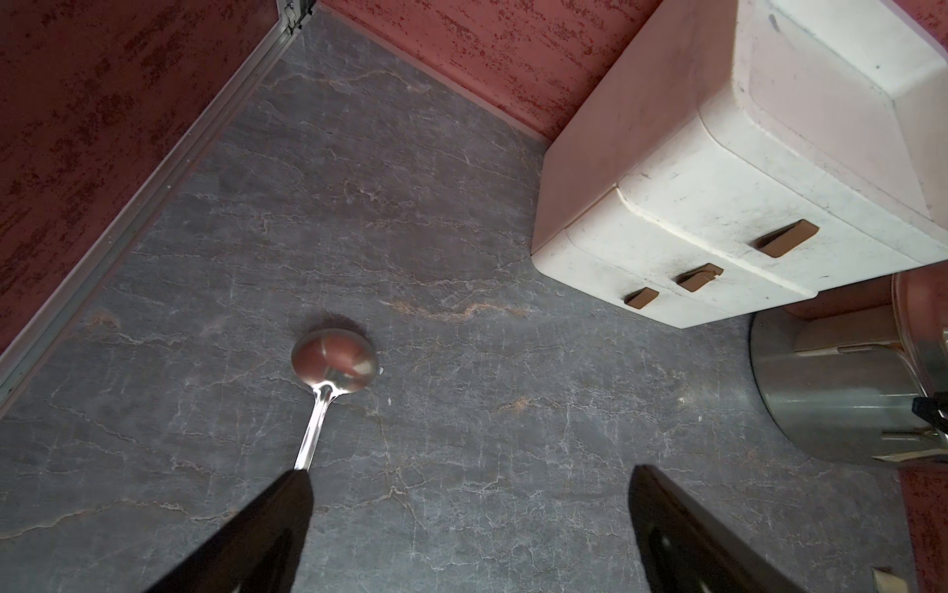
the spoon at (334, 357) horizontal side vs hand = left
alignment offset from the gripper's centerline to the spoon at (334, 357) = left: 117 mm / down: 86 mm
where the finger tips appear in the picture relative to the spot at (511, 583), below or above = above
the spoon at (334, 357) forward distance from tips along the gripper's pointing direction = 170 mm
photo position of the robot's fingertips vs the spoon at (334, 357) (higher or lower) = lower
